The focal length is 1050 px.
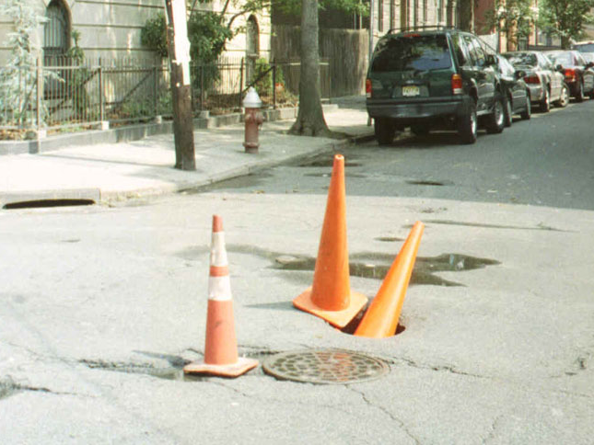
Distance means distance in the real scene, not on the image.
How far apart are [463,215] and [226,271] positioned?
591cm

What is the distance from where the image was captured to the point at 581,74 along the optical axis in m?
33.3

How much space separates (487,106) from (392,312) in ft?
48.2

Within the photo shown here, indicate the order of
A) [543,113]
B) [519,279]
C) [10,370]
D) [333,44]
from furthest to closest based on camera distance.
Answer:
[333,44], [543,113], [519,279], [10,370]

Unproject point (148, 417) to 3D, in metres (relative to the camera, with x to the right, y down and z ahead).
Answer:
(-0.67, 0.88, 4.72)

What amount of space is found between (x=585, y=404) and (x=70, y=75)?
14.2m

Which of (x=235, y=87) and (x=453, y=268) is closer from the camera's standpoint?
(x=453, y=268)

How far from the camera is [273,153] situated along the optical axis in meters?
17.5

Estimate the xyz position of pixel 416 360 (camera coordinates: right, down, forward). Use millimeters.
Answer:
(654, 758, 5725)

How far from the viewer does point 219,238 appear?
544 centimetres

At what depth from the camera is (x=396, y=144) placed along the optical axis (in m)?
19.6

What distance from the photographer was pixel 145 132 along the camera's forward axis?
19.3 meters

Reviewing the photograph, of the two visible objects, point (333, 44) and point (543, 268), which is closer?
point (543, 268)

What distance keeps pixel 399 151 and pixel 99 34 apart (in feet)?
23.1

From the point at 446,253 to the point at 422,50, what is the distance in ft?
33.8

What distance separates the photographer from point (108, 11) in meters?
21.5

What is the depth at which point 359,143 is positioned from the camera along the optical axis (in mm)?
20209

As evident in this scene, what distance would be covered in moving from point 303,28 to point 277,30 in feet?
30.2

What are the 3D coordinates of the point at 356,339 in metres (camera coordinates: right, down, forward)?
(0.35, 0.69, 6.17)

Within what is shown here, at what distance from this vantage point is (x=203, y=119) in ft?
70.0

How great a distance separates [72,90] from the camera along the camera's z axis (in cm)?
1791

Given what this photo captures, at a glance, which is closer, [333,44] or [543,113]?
[543,113]

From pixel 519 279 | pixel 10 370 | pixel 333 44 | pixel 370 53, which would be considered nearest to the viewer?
pixel 10 370
